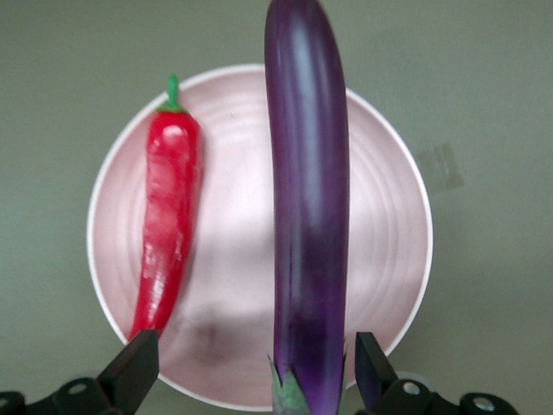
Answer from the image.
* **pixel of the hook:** No hook visible
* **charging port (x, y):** Charging port not visible
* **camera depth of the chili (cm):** 19.3
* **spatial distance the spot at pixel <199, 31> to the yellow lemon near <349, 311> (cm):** Not in view
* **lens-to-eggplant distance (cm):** 16.0
